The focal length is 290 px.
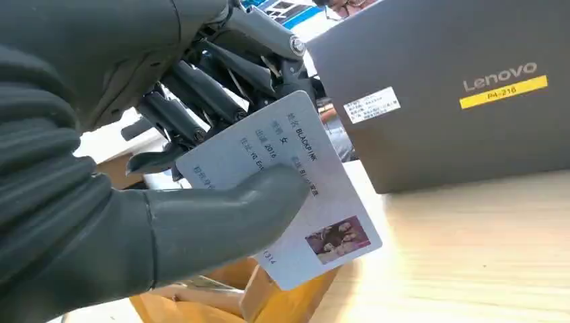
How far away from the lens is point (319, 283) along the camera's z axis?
1.007ft

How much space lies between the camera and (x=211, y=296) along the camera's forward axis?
0.238 metres

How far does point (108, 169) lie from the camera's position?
45.34 inches
